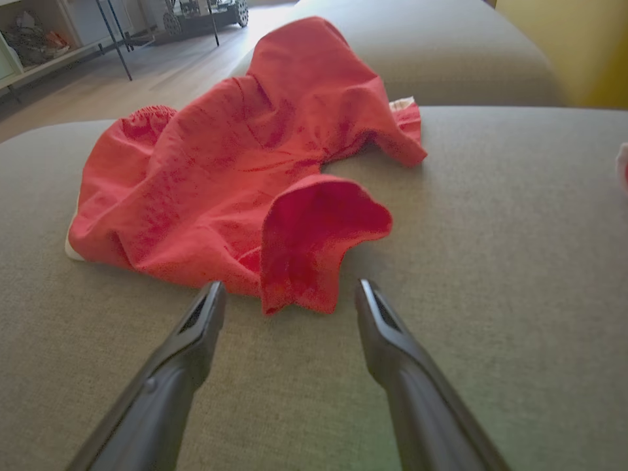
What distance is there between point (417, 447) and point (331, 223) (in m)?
0.095

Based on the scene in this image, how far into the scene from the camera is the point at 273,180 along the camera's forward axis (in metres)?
0.218

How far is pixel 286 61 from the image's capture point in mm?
263

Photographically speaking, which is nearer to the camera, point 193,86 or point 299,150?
point 299,150

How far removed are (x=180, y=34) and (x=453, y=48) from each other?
94.41 inches

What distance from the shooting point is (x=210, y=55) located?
191.9cm

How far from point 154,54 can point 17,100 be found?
2.915 ft

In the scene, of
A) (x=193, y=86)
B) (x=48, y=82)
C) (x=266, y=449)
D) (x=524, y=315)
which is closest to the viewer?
(x=266, y=449)

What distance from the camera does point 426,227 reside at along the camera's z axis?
187 mm

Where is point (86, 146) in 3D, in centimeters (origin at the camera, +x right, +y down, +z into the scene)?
(-24.9, -9.7, 33.1)

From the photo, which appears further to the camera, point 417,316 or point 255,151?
point 255,151

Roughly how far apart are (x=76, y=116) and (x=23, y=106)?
23.45 inches

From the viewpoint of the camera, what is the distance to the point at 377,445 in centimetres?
11.7

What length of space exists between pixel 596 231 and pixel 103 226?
25.5 centimetres

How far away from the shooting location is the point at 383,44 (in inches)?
22.45

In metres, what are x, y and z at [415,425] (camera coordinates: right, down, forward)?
(0.020, 0.038, 0.066)

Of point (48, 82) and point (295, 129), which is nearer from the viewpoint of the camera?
point (295, 129)

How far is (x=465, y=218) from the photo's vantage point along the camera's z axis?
0.190 metres

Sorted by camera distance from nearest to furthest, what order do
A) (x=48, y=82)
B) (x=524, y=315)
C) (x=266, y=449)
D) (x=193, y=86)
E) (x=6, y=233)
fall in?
1. (x=266, y=449)
2. (x=524, y=315)
3. (x=6, y=233)
4. (x=193, y=86)
5. (x=48, y=82)

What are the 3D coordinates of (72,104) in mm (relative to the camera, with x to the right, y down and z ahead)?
(-1266, -692, 1569)

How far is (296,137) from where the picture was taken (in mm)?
251

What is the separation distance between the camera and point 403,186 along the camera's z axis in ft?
0.707

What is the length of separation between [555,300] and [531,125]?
176mm
